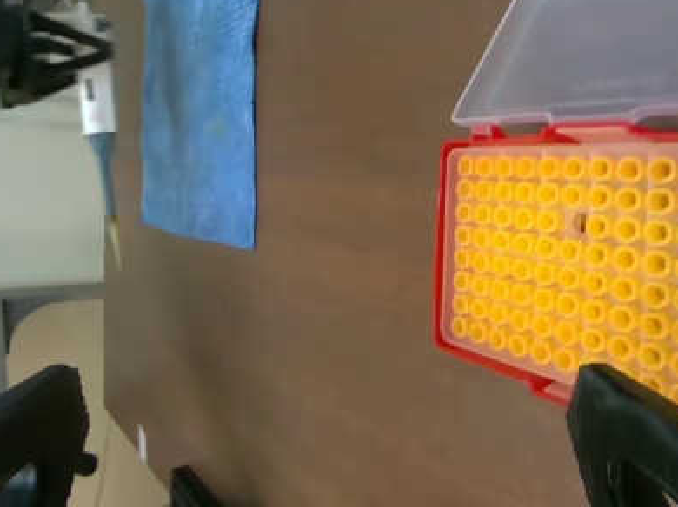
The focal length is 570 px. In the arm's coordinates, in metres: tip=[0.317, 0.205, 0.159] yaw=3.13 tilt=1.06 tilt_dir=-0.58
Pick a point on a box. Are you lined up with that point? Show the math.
Box: pixel (642, 290)
Spot straight below the gripper: (656, 310)
Offset right in the image ~ -0.004 m
Offset up in the image ~ 0.005 m
Image right, in the arm's axes = (cos(yaw), sin(yaw)) = (cos(3.13), sin(3.13)) = (-1.000, 0.012)
Image up, in the arm's axes = (-sin(yaw), cos(yaw)) = (-0.012, -1.000)
Move = offset right * image right + offset up * image up = -0.004 * (-1.000, 0.012) + 0.005 * (-0.012, -1.000) = (0.004, -0.005) m
Goal = tip + move = (0.317, 0.205) + (0.004, -0.005) = (0.321, 0.200) m
Distance to move = sqrt(0.004**2 + (-0.005)**2) = 0.006 m
Lined up (within 0.02 m)? 0.006 < 0.02, so yes
